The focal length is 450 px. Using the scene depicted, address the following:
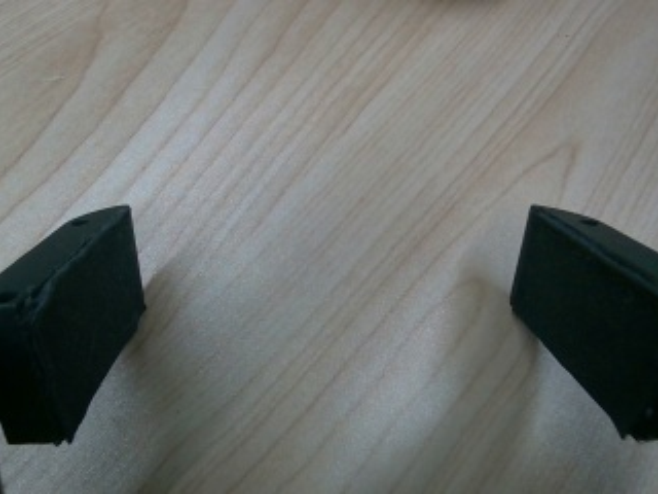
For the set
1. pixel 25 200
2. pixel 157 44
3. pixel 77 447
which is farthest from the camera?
pixel 157 44

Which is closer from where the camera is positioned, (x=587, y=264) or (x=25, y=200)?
(x=587, y=264)

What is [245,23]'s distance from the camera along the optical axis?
13.7 cm

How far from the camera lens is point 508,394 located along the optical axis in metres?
0.100

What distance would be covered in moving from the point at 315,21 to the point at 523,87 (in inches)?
2.58

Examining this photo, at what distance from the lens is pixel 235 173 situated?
4.57 inches

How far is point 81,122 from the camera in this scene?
0.119 meters

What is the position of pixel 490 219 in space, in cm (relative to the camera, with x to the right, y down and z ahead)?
(4.1, -0.7, 11.6)

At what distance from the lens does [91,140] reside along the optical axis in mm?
117

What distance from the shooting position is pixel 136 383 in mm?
94

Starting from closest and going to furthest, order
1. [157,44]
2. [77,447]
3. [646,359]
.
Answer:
[646,359]
[77,447]
[157,44]

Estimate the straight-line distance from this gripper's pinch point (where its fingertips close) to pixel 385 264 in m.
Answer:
0.018

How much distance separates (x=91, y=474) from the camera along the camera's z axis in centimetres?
8.7

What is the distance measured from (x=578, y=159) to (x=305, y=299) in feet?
0.277

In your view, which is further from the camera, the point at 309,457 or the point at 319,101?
the point at 319,101

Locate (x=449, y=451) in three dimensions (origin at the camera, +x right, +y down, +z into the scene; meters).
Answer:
(0.025, 0.043, 0.094)

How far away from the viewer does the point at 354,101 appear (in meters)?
0.128

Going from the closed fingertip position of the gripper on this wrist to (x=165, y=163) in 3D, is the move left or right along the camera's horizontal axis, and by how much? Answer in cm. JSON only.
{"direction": "left", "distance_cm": 4.1}

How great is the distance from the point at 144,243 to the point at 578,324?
9.4 centimetres

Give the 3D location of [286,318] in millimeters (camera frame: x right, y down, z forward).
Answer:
(-10, 16, 103)

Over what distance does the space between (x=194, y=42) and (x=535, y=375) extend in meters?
0.129

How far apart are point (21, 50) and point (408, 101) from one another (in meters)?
0.116

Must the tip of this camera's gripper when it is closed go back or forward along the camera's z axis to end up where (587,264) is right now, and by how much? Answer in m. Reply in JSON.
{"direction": "back", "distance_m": 0.030}

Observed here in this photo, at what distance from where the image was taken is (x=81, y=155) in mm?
115

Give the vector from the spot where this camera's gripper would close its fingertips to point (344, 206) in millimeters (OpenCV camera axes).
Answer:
(6, -6, 7)

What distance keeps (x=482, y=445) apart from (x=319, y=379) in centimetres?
3.7

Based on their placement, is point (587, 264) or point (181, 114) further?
point (181, 114)
